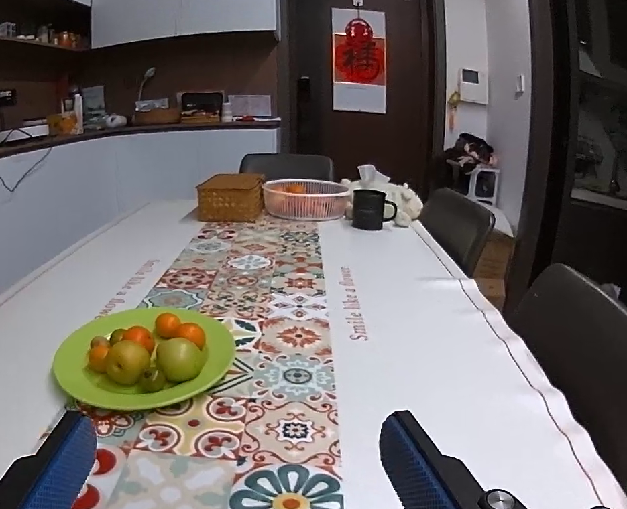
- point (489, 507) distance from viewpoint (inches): 2.9
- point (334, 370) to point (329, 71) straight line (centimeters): 229.2
